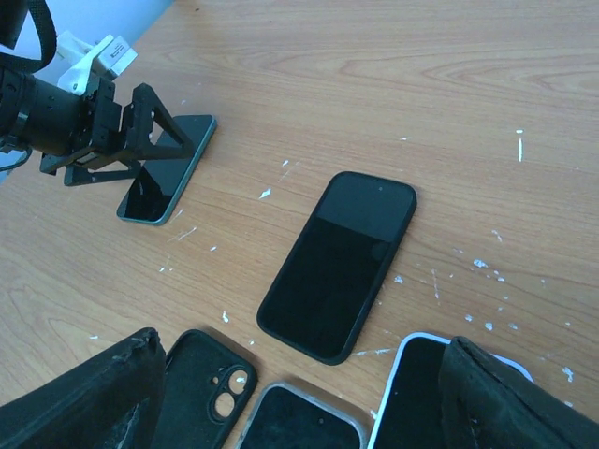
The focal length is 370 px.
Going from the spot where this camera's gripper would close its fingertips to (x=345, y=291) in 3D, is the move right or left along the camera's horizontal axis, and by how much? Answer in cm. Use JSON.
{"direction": "right", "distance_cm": 3.2}

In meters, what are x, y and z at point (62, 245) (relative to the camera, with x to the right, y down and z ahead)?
(-0.265, 0.026, 0.406)

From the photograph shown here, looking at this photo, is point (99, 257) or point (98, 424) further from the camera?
point (99, 257)

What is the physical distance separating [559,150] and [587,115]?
4.1 cm

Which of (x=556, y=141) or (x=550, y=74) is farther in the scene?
(x=550, y=74)

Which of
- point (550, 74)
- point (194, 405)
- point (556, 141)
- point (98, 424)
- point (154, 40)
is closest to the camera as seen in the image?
point (98, 424)

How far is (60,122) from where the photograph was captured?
293 mm

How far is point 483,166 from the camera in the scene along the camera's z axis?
0.291 m

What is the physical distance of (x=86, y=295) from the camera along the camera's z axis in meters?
0.356

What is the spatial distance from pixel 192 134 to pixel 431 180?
10.58 inches

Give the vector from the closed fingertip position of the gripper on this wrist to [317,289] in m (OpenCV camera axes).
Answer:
(0.012, 0.017, 0.175)

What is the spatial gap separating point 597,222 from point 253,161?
289mm

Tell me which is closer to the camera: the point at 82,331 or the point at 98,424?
the point at 98,424

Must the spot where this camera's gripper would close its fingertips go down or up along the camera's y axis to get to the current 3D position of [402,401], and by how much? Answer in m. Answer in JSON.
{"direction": "down", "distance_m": 0.073}

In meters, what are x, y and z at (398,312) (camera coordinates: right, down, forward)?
(0.069, 0.063, 0.254)

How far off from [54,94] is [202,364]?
0.802 feet

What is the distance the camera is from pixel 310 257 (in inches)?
11.26

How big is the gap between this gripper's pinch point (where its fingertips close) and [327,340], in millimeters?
162

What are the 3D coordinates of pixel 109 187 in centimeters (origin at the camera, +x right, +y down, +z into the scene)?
(-22.5, -4.2, 43.3)

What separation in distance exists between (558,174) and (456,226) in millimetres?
84

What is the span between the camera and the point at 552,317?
0.222m

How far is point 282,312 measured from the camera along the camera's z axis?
270 mm

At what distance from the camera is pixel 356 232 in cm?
28.5

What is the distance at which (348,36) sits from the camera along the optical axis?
17.23 inches

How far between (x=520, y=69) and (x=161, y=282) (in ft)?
1.249

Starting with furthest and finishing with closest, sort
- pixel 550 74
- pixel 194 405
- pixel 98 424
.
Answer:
pixel 550 74 → pixel 194 405 → pixel 98 424

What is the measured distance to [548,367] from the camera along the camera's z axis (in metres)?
0.210
